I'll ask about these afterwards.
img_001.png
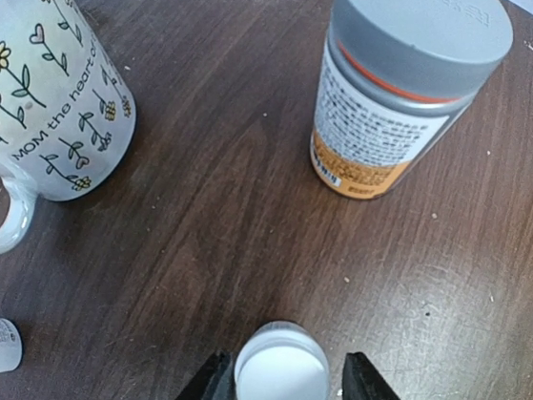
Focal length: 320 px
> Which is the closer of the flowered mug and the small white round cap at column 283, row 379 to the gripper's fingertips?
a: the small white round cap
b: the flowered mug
a
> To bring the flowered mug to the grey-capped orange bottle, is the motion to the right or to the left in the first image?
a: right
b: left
a
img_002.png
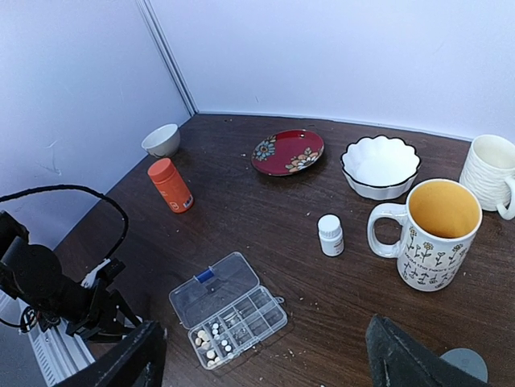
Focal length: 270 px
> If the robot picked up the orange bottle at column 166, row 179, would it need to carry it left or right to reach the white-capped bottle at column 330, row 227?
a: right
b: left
a
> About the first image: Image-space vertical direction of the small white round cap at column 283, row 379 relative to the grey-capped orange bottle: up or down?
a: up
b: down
b
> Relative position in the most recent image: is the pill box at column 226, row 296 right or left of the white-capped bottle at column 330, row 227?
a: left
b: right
a
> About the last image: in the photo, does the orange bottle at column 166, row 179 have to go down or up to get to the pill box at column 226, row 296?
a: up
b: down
b
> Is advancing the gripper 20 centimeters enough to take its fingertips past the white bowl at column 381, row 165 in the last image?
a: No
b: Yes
a
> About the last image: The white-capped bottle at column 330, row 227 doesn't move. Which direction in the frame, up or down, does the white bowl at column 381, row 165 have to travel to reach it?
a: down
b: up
a
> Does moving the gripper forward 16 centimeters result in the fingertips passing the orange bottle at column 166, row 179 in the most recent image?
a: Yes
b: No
b
